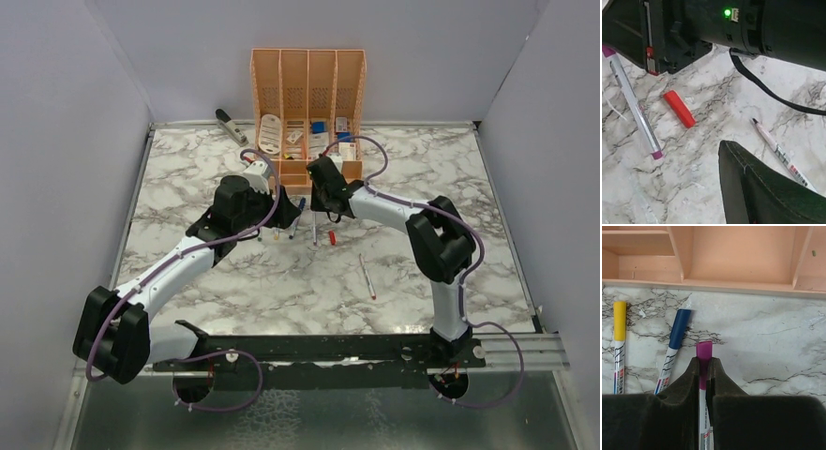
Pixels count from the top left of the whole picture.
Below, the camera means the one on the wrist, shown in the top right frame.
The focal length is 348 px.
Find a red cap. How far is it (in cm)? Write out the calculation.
Position in the image: (679, 108)
Endpoints: (667, 91), (692, 126)
Size in the image = √((692 − 667)² + (126 − 91)²) = 43 px
Actual size ≈ 4.3 cm
Distance = focal length × actual size / size in the image = 348 × 4.3 / 43 = 34.8 cm
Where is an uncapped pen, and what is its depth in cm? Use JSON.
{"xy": [777, 152], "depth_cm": 38.8}
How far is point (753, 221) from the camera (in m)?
0.093
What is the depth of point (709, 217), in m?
0.337
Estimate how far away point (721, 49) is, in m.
0.391
